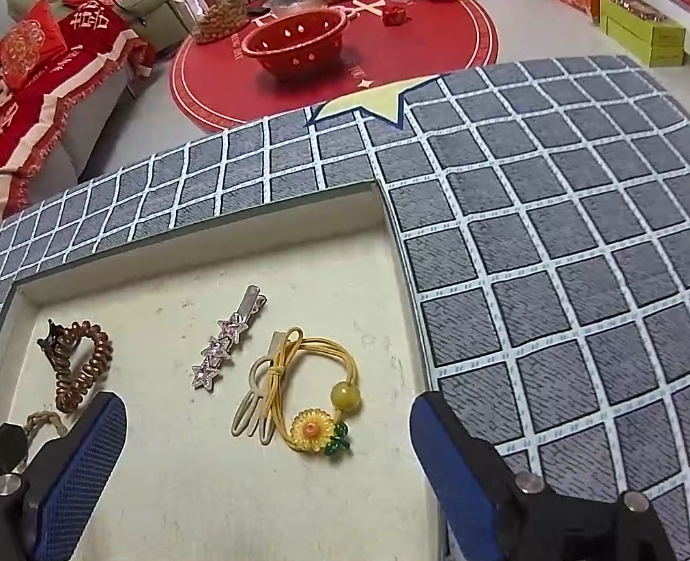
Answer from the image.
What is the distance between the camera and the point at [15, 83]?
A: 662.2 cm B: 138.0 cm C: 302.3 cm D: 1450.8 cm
B
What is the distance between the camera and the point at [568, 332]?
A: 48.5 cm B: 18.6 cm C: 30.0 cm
B
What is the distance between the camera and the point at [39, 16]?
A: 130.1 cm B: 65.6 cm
A
